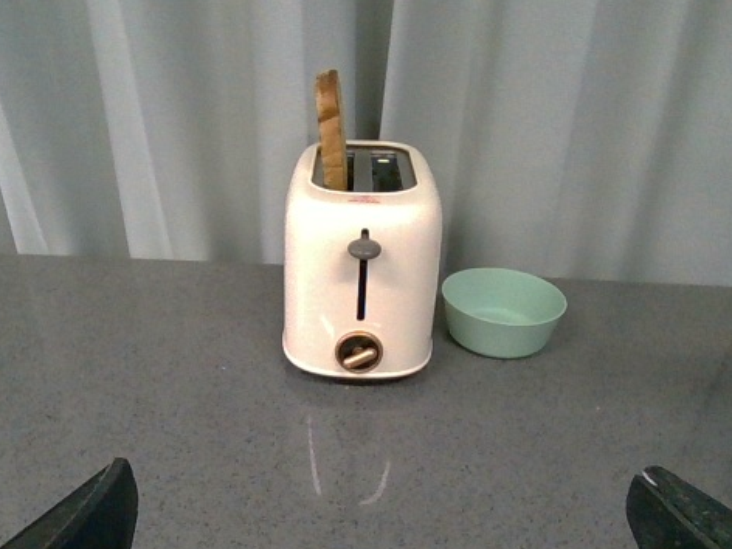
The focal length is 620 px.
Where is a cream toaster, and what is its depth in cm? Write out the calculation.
Position in the image: (362, 245)
Endpoints: (284, 259), (437, 261)
Apparent span = √((437 − 284)² + (261 − 259)²) = 153 px
Physical span ≈ 12.5 cm
Depth = focal length × physical span ÷ apparent span = 620 × 12.5 ÷ 153 = 50.7 cm
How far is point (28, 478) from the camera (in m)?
0.451
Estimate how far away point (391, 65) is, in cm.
62.1
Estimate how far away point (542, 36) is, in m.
0.613
